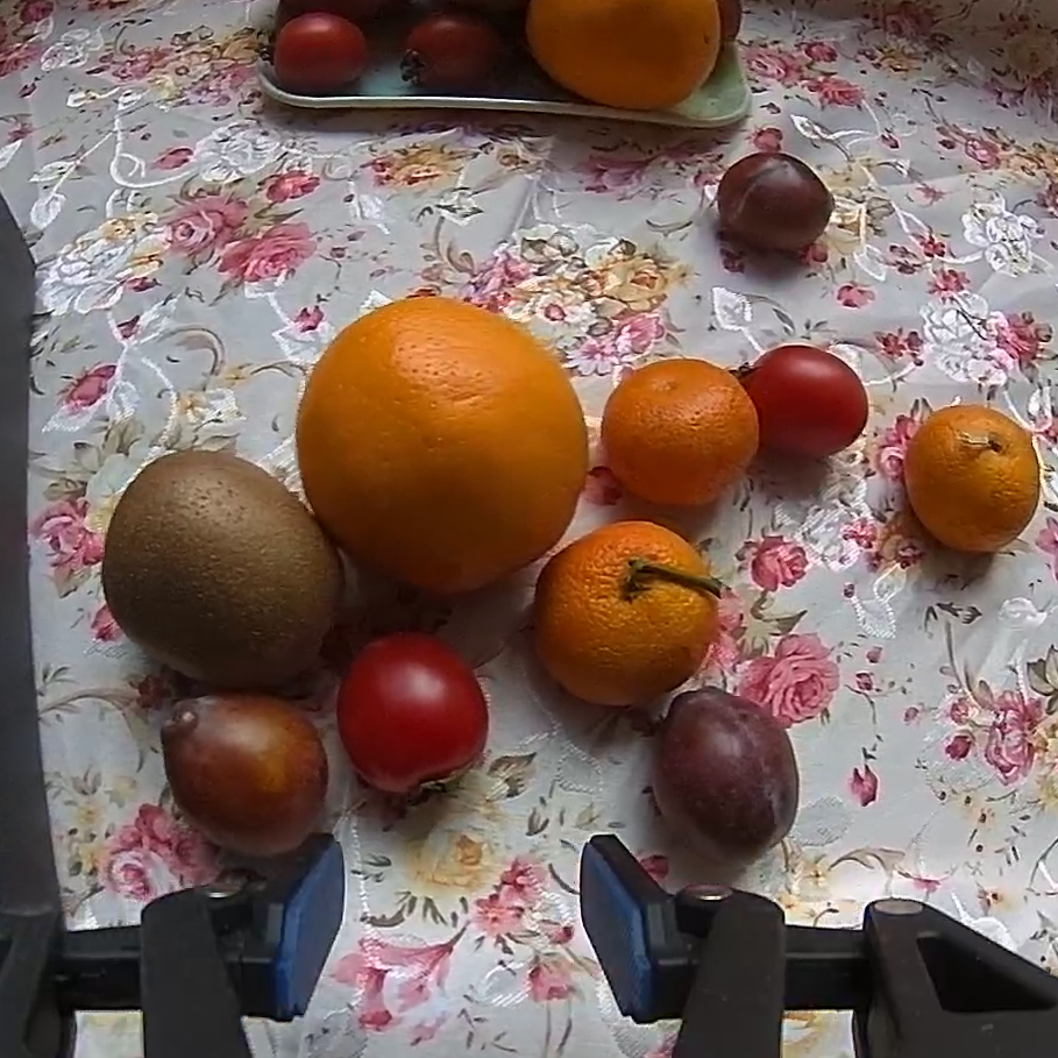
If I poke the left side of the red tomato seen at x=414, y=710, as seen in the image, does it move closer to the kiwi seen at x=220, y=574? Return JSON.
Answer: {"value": "no"}
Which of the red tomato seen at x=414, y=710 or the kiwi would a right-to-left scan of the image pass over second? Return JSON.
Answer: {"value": "the kiwi"}
